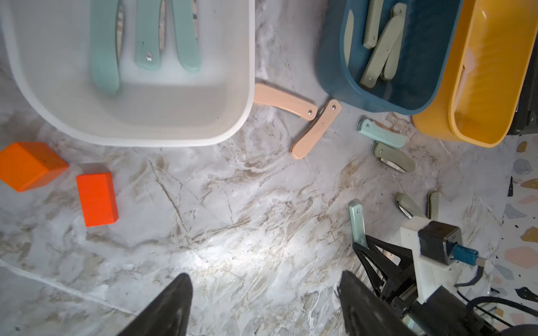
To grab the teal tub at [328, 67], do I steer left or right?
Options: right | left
right
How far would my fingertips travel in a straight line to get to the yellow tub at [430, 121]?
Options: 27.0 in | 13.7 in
13.7 in
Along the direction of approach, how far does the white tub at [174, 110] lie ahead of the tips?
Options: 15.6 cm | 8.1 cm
15.6 cm
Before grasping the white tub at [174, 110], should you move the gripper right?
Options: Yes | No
No
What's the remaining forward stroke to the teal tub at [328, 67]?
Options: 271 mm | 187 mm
187 mm
